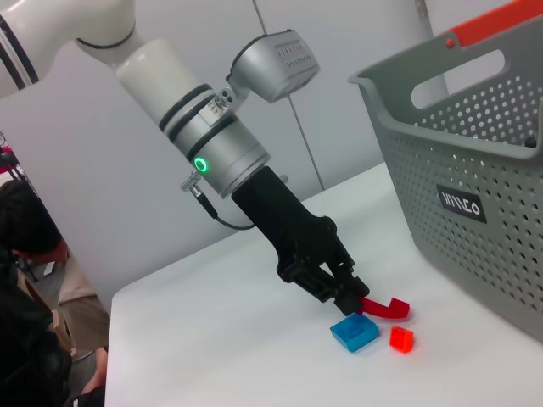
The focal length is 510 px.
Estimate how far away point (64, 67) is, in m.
0.705
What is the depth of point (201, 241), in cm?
82.1
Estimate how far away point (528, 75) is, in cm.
55.6
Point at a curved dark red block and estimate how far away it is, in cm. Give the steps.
Location: (383, 307)
Endpoints: (361, 304), (408, 310)
Size in pixels = √((408 - 361)² + (310 - 304)²) = 47 px
Real size ≈ 4.0 cm
Distance from the camera = focal length × real size / size in pixels = 510 × 4.0 / 47 = 43.4 cm
